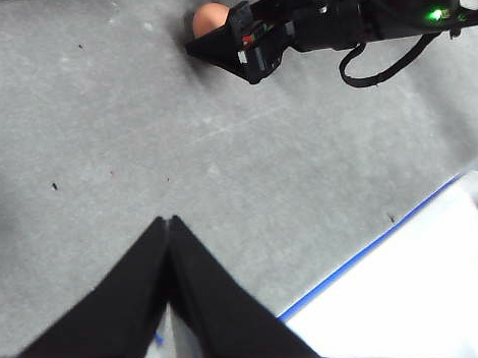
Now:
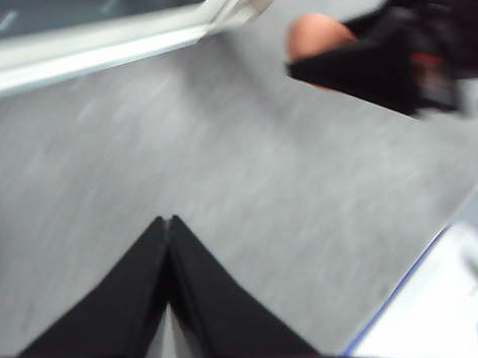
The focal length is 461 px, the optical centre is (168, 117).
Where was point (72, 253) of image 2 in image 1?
[95, 146]
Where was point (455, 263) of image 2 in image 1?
[467, 205]
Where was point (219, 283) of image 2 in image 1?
on the gripper
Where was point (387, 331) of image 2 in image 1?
[389, 254]
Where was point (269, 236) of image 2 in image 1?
[282, 156]
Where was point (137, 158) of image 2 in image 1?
[161, 70]
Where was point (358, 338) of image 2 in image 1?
[359, 256]
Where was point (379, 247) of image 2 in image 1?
[391, 180]
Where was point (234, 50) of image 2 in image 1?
out of view
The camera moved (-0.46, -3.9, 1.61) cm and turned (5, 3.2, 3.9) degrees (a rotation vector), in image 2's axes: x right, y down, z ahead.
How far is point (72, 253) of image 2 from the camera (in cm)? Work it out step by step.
In image 1: (95, 146)
Lens distortion: small
Corrected for the turn = (95, 146) rotated by (-5, -3.2, -3.9) degrees = (71, 193)
Disparity in y = 193 − 253 = -60 px
Pixels from centre = 193 − 117 = 76 px
Depth = (focal length × move down − pixels from centre × move ahead) / disparity = (461 × (-3.9) − 76 × 1.61) / (-60) = (-1797.9 − 122.36) / (-60) = -1920.26 / (-60) = 32.0 cm
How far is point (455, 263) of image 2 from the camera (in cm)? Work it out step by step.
In image 1: (467, 205)
Lens distortion: small
Corrected for the turn = (467, 205) rotated by (-5, -3.2, -3.9) degrees = (443, 224)
Disparity in y = 224 − 263 = -39 px
Pixels from centre = 224 − 117 = 107 px
Depth = (focal length × move down − pixels from centre × move ahead) / disparity = (461 × (-3.9) − 107 × 1.61) / (-39) = (-1797.9 − 172.27) / (-39) = -1970.17 / (-39) = 50.5 cm
